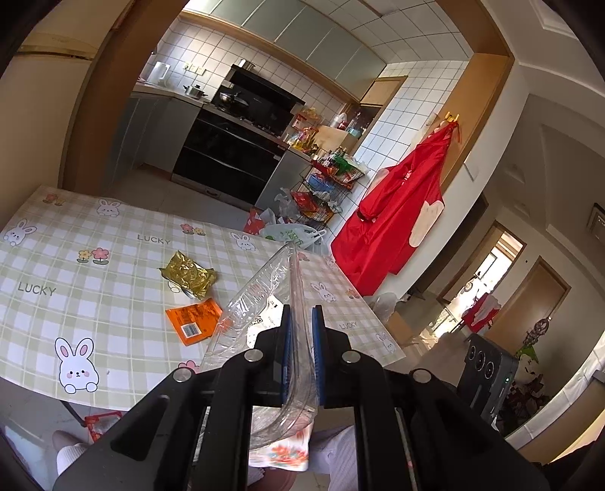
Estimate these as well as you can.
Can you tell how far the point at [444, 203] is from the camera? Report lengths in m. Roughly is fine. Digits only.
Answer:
1.1
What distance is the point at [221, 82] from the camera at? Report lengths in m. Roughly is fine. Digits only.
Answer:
1.9
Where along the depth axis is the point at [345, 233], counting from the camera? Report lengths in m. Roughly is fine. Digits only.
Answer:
1.4
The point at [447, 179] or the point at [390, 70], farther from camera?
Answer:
point at [390, 70]
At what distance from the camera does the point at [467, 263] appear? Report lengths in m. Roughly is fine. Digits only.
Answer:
3.8
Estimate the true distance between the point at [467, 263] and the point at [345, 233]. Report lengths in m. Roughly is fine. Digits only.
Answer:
3.9
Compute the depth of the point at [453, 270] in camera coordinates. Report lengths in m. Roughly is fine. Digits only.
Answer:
3.8
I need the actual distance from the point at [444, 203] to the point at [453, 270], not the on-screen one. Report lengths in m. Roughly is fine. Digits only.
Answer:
3.5
